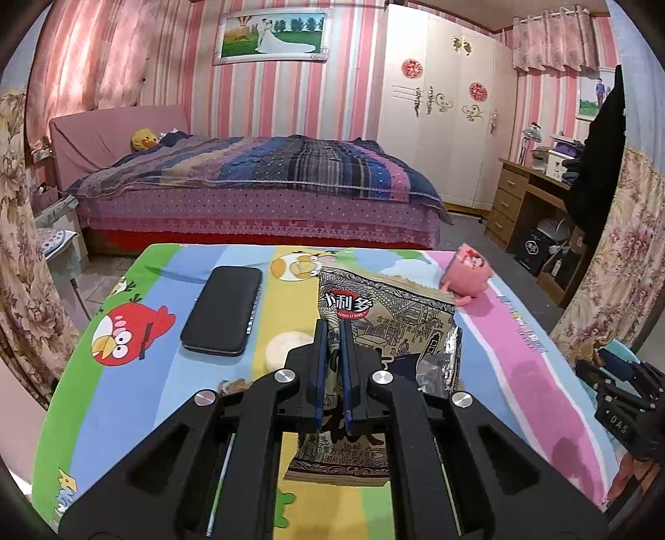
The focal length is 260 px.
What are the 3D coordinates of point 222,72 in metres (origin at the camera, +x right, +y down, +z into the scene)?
(-1.273, -2.226, 2.156)

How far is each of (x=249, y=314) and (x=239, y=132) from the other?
2959 millimetres

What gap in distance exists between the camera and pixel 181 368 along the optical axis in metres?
0.23

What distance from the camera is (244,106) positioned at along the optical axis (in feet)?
7.96

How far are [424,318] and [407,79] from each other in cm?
253.9

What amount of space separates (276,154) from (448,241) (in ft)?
4.55

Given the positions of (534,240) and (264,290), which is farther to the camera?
(534,240)

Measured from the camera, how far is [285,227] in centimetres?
110.2

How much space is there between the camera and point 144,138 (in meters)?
1.55

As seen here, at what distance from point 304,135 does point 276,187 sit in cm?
200.3

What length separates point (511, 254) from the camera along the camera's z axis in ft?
5.80

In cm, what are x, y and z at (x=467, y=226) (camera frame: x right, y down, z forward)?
(130.1, -36.8, 221.3)

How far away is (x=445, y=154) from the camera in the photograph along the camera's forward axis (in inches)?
87.92

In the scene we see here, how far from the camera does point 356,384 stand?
75 millimetres

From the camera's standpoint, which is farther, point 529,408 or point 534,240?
point 534,240

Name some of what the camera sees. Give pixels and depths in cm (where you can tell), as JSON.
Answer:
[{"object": "black phone", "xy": [225, 310], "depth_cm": 29.7}, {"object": "cartoon-print table cloth", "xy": [125, 399]}, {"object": "empty printed snack bag", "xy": [387, 316], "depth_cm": 13.4}]

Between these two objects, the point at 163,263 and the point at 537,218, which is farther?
the point at 537,218

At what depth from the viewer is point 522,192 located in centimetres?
156.9
